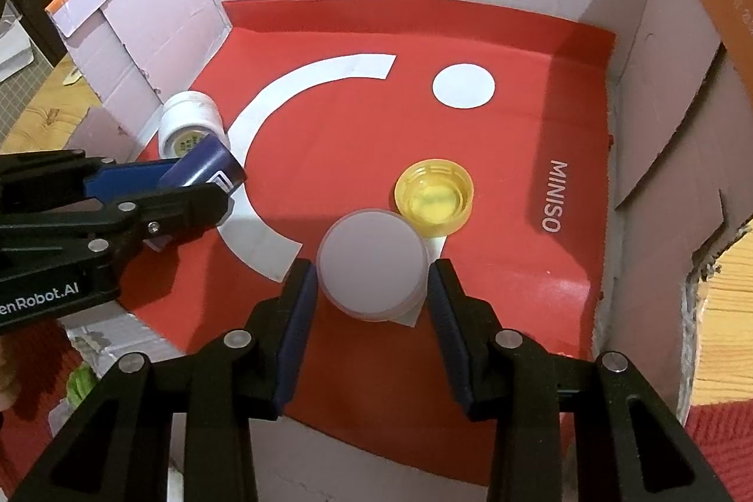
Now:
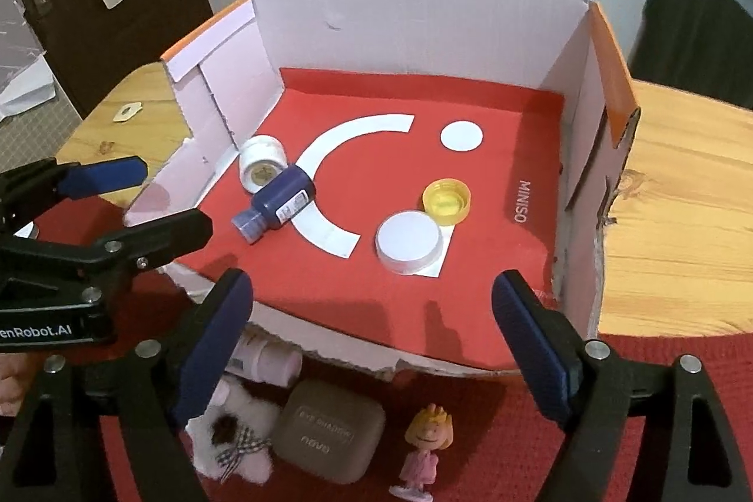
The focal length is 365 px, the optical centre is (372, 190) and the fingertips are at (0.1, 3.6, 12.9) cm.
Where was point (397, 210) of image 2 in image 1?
[359, 205]
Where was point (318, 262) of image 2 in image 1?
[240, 286]
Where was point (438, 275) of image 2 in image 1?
[416, 323]
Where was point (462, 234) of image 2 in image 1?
[458, 251]
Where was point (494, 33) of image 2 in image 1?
out of view
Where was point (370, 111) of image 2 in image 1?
[336, 51]
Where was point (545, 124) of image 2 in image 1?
[587, 74]
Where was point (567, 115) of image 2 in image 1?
[618, 62]
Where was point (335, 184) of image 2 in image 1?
[278, 159]
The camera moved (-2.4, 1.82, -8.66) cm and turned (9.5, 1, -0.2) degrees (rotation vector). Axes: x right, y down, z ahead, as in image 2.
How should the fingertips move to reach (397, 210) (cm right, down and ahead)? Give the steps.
Same point in image 1: (359, 205)
Lens distortion: small
Corrected for the turn = (359, 205) rotated by (-9.5, -1, 0.2) degrees = (352, 267)
Disparity in y = 267 − 210 = 57 px
Pixels from centre = 267 − 190 = 77 px
Depth = (focal length × move down − pixels from centre × move ahead) ÷ disparity = (365 × 1.82 − 77 × (-8.66)) ÷ 57 = (664.3 − (-666.82)) ÷ 57 = 1331.12 ÷ 57 = 23.4 cm
Right of the camera = (x − centre x) × depth ÷ focal length = (397 − 372) × 23.4 ÷ 365 = 1.6 cm
Down from the camera = (y − centre y) × depth ÷ focal length = (210 − 190) × 23.4 ÷ 365 = 1.3 cm
Offset = (right, down, depth) − fingertips = (1.6, 1.3, 23.4) − (0.1, 3.6, 12.9) = (1.5, -2.3, 10.5) cm
Would the fingertips close on that exact spot? no
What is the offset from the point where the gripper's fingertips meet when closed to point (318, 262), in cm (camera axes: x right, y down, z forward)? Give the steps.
Same point in image 1: (240, 286)
Lens distortion: small
Corrected for the turn = (240, 286) rotated by (-9.5, -1, 0.2) degrees = (224, 355)
Disparity in x = 224 − 318 = -94 px
Pixels from centre = 224 − 372 = -148 px
Depth = (focal length × move right − pixels from centre × move ahead) ÷ disparity = (365 × (-2.4) − (-148) × (-8.66)) ÷ (-94) = (-876 − 1281.68) ÷ (-94) = -2157.68 ÷ (-94) = 23.0 cm
Right of the camera = (x − centre x) × depth ÷ focal length = (318 − 372) × 23.0 ÷ 365 = -3.4 cm
Down from the camera = (y − centre y) × depth ÷ focal length = (262 − 190) × 23.0 ÷ 365 = 4.5 cm
Offset = (right, down, depth) − fingertips = (-3.4, 4.5, 23.0) − (0.1, 3.6, 12.9) = (-3.5, 0.9, 10.1) cm
Would the fingertips close on that exact spot? no
